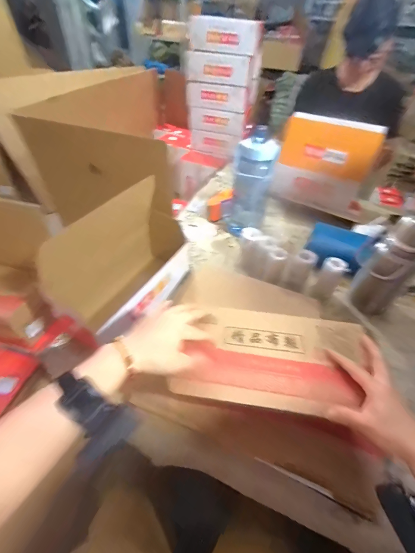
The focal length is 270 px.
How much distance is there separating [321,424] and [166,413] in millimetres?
260

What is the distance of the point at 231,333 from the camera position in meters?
0.419

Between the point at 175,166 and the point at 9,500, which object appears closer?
the point at 9,500

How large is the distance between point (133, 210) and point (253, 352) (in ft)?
1.224

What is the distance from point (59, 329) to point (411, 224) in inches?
30.98

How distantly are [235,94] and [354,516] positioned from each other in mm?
1584

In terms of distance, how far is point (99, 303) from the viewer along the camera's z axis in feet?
1.991

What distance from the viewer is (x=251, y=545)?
0.524 meters

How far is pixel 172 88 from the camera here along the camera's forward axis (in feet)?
6.448

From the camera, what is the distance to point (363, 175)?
3.124 feet

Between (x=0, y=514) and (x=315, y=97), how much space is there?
164.7 centimetres

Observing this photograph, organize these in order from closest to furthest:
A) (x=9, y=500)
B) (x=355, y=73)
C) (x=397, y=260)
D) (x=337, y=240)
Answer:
(x=9, y=500) < (x=397, y=260) < (x=337, y=240) < (x=355, y=73)

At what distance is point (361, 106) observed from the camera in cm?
119.1

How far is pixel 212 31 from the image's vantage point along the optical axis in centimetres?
121.6

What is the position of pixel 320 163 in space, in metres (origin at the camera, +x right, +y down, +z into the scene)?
(0.427, -0.428, 1.010)

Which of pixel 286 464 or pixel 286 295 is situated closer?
pixel 286 464

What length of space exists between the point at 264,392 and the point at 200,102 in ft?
4.876

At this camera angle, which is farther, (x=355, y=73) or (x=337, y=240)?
(x=355, y=73)

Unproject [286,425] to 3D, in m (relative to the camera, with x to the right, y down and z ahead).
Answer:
(0.137, 0.257, 0.460)

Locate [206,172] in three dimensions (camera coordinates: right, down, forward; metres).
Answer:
(-0.003, -0.581, 1.493)

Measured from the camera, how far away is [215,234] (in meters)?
0.853

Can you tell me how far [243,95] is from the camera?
51.81 inches

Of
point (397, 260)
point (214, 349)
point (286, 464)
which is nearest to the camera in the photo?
point (214, 349)
